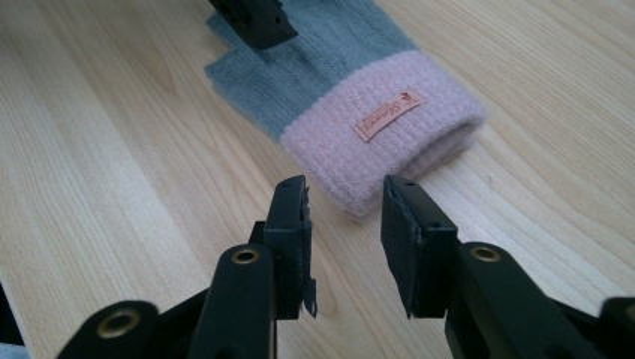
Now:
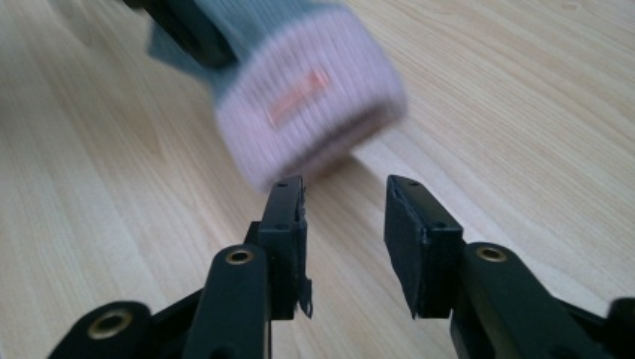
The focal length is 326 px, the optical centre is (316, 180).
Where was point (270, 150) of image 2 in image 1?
moved
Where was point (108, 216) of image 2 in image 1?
[119, 156]
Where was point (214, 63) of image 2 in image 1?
moved
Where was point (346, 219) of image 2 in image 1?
hidden
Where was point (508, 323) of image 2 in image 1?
on the gripper
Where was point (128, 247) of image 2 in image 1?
[143, 190]
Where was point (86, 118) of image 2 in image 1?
[86, 49]
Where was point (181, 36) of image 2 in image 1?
moved
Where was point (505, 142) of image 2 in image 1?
[551, 93]
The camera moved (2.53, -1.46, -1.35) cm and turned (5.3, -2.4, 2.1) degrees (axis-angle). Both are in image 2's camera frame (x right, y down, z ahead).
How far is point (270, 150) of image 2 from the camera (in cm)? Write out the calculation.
Same point in image 1: it moved, so can't triangulate
Depth by eye ≈ 14.1 cm
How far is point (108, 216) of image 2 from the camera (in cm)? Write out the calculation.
Same point in image 1: (119, 156)
Lens distortion: small
With the camera's turn undone = (119, 156) rotated by (-5.3, 2.4, -2.1) degrees = (137, 193)
Shift in x = 137 - 108 = 29 px
Pixels from centre = 137 - 316 = -179 px
Depth = (focal length * move right - pixels from centre * move ahead) / shift = (326 * 2.53 - (-179) * (-1.35)) / 29 = (824.78 - 241.65) / 29 = 583.13 / 29 = 20.1 cm
